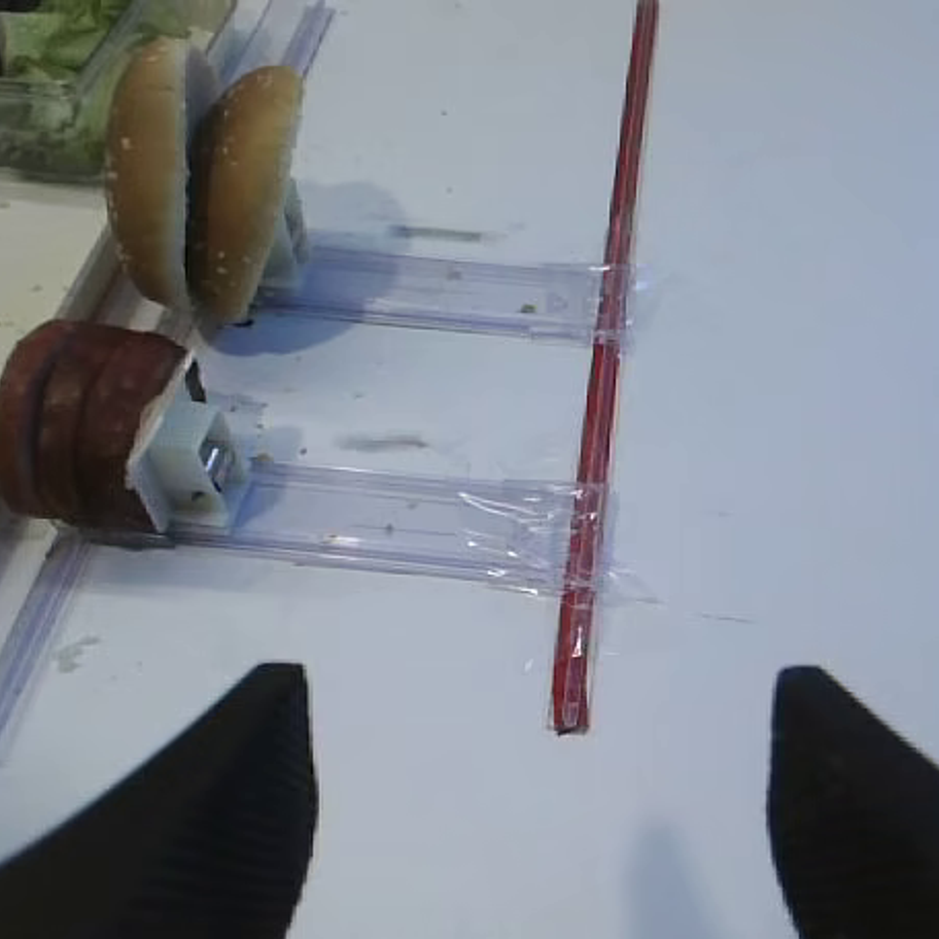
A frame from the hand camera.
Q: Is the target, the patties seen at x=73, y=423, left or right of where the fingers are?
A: Left for the patties seen at x=73, y=423.
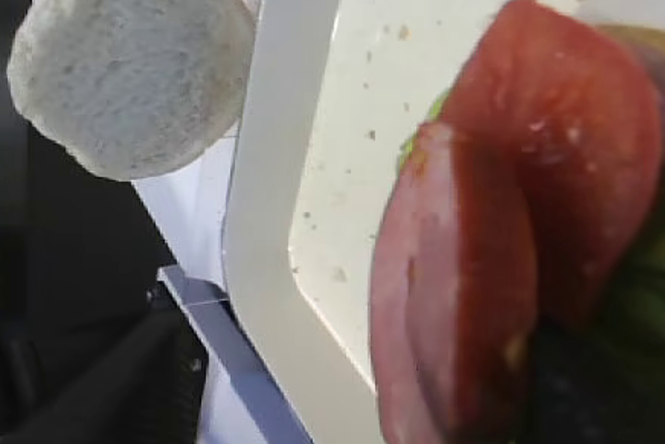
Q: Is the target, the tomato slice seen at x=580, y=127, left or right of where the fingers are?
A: Right for the tomato slice seen at x=580, y=127.
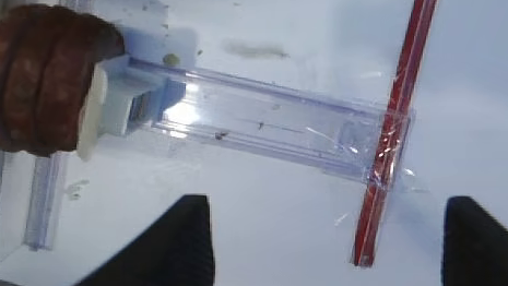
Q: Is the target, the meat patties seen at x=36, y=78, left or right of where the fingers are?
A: Left for the meat patties seen at x=36, y=78.
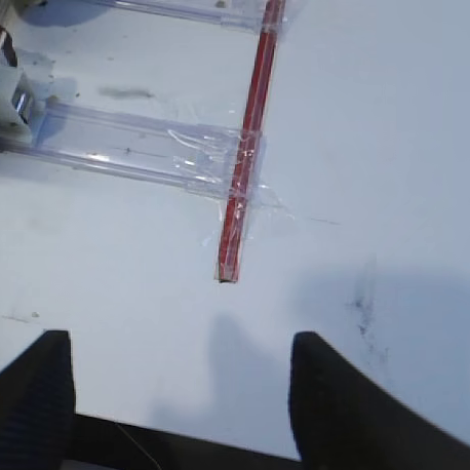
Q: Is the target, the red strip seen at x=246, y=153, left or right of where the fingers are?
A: Right for the red strip seen at x=246, y=153.
